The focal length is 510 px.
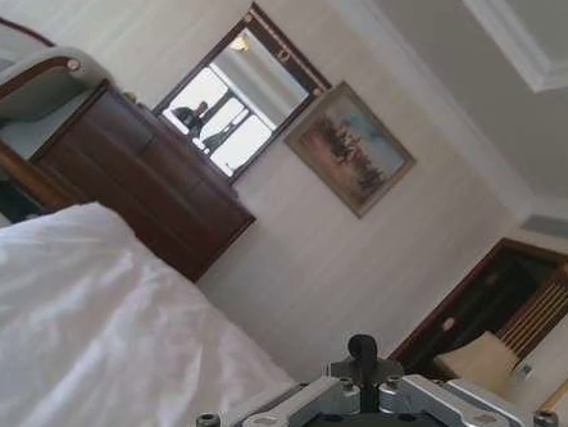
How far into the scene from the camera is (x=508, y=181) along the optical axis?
148.94 inches

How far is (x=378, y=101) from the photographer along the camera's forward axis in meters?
3.643

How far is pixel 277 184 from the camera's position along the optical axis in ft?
11.878

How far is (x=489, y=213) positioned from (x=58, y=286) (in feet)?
11.500

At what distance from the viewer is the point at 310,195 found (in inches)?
143.90

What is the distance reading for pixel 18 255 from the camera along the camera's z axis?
915mm

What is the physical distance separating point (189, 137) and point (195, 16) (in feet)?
2.547

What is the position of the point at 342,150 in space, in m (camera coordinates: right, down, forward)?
(0.426, -0.446, 3.642)

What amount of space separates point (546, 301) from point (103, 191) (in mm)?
2693

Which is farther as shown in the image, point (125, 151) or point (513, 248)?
point (513, 248)

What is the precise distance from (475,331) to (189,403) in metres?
3.205

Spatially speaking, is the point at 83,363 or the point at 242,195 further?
the point at 242,195

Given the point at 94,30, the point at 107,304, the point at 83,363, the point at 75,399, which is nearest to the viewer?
the point at 75,399

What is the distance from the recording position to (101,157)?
3.019 m

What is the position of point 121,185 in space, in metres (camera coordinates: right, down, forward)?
(-0.932, -0.157, 3.043)

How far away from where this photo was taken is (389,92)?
364.5 cm

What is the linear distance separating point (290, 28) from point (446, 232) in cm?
185.5

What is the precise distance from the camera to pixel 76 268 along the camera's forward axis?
1.088 metres

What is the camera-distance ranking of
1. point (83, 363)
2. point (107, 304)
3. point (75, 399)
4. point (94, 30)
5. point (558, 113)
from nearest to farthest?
point (75, 399), point (83, 363), point (107, 304), point (558, 113), point (94, 30)

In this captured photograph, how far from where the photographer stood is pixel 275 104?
11.589 feet

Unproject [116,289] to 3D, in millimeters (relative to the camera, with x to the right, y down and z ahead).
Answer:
(-377, 172, 1171)

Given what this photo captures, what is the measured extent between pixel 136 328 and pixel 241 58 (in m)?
2.727
